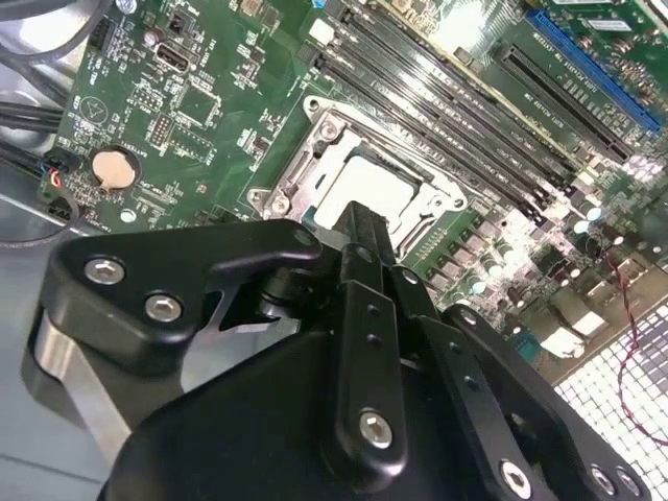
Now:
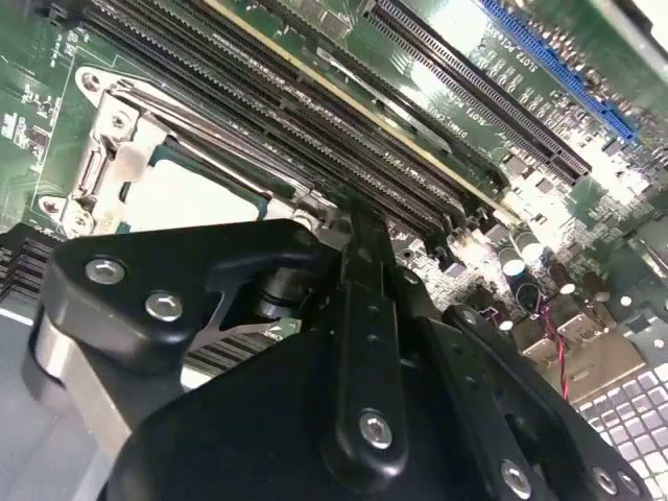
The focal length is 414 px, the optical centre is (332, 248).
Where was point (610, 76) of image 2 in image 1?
[662, 88]
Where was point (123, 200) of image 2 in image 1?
[317, 188]
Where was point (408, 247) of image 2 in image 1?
[505, 218]
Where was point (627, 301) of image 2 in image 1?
[658, 249]
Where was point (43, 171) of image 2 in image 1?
[257, 170]
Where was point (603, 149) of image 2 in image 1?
[637, 141]
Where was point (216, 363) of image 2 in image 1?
hidden
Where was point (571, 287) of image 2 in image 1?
[621, 239]
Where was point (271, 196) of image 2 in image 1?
[423, 181]
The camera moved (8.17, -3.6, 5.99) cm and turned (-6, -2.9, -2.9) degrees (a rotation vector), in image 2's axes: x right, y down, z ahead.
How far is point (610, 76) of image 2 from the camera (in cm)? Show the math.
In image 1: (662, 88)
Lens distortion: small
Without the rotation = (662, 88) rotated by (6, 2.9, 2.9) degrees = (724, 47)
Shift in x = 724 - 610 = 114 px
Pixels from centre = 724 - 332 = 392 px
Depth = (focal length × move right - pixels from centre × move ahead) / shift = (414 × 8.17 - 392 × 5.99) / 114 = (3382.38 - 2348.08) / 114 = 1034.3 / 114 = 9.1 cm
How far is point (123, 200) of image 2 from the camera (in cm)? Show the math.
In image 1: (317, 188)
Lens distortion: small
Without the rotation = (317, 188) rotated by (6, 2.9, 2.9) degrees = (342, 143)
Shift in x = 342 - 123 = 219 px
Pixels from centre = 342 - 332 = 10 px
Depth = (focal length × move right - pixels from centre × move ahead) / shift = (414 × 8.17 - 10 × 5.99) / 219 = (3382.38 - 59.9) / 219 = 3322.48 / 219 = 15.2 cm
